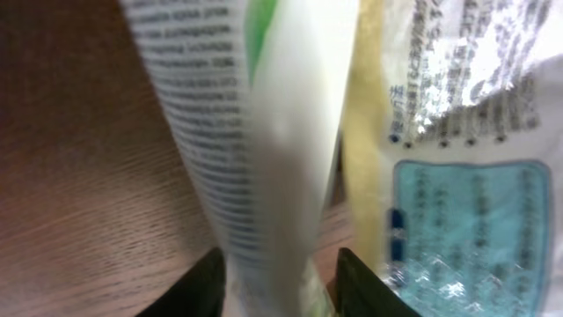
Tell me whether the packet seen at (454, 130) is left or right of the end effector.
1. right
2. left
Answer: 1. right
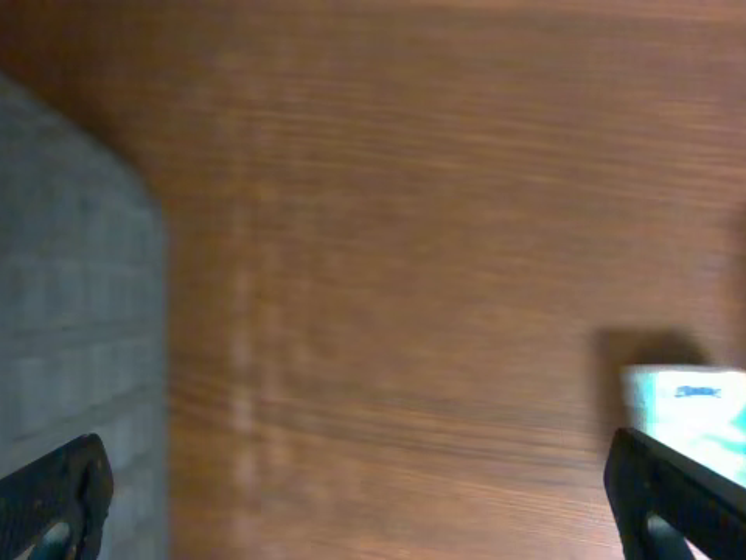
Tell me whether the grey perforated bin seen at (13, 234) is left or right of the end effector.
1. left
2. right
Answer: 1. left
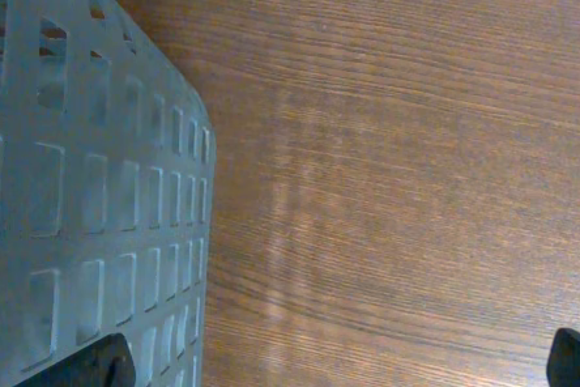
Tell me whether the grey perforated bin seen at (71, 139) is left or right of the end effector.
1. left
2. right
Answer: 1. left
